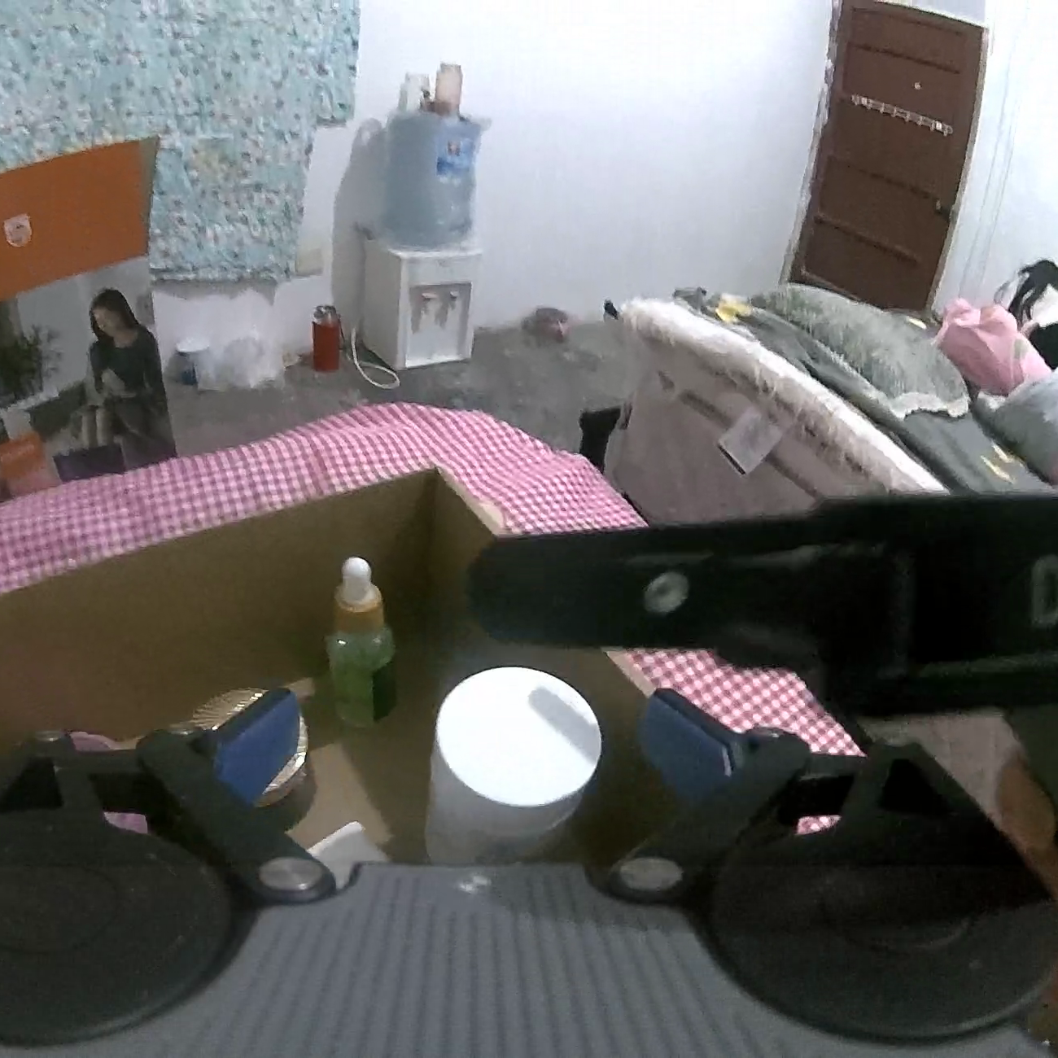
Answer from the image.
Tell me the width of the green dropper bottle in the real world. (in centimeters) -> 3.2
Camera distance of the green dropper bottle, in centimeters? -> 27.7
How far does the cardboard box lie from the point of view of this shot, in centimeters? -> 23.6
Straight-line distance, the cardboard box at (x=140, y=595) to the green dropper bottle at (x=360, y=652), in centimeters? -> 10.5
